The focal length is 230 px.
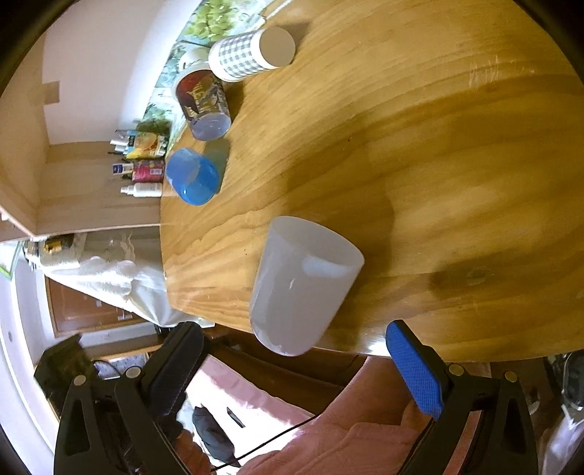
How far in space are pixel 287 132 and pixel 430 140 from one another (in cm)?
13.3

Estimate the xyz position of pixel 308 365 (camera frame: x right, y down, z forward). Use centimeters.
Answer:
(7.3, 61.2, 118.1)

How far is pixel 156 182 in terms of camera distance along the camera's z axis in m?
0.56

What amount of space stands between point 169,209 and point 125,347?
2563 millimetres

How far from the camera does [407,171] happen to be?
12.3cm

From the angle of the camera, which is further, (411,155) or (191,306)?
(191,306)

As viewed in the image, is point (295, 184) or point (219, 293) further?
point (219, 293)

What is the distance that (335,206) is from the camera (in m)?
0.17

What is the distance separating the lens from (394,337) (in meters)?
0.10

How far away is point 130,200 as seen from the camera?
53.0 centimetres

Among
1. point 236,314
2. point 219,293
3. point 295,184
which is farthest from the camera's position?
point 219,293

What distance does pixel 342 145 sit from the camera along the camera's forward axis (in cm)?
15.5

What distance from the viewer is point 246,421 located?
0.83 m

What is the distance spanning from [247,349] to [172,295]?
1.25 meters

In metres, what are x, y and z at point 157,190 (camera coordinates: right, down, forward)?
(-0.413, -0.202, 0.560)

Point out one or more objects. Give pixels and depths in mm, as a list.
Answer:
- translucent white cup (303, 281): 127 mm

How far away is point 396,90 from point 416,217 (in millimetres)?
94

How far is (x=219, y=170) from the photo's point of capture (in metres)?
0.29
